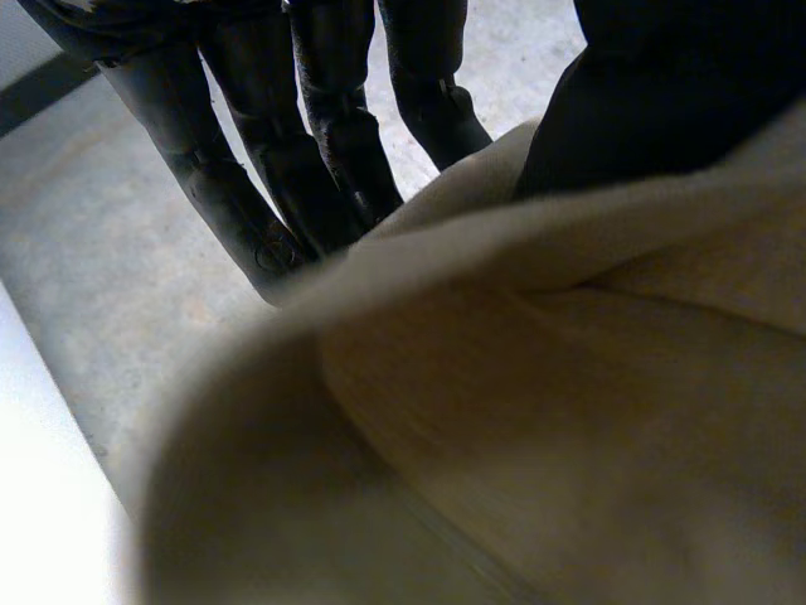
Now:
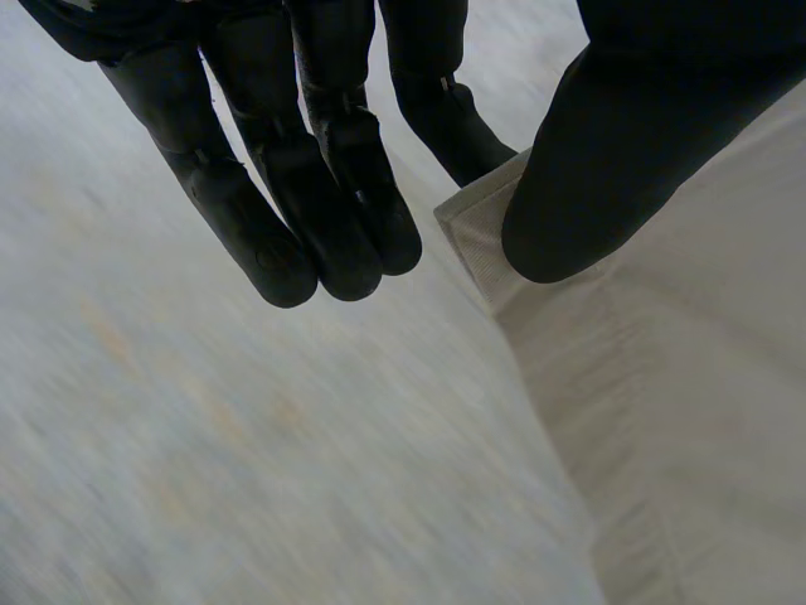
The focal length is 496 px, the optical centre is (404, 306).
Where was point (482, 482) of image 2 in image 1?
out of view
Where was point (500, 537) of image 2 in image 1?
out of view
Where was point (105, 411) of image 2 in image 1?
out of view
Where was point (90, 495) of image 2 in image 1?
out of view
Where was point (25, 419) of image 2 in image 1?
out of view
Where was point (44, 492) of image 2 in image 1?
out of view
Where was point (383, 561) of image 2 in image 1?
out of view
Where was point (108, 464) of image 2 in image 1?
out of view
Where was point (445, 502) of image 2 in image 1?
out of view
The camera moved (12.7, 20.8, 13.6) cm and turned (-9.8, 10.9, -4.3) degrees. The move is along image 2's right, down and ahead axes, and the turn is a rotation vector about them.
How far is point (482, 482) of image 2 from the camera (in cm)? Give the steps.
Same point in image 1: out of view, so can't triangulate
Depth ≈ 53.1 cm
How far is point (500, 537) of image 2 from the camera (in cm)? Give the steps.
Same point in image 1: out of view, so can't triangulate
Depth ≈ 51.9 cm
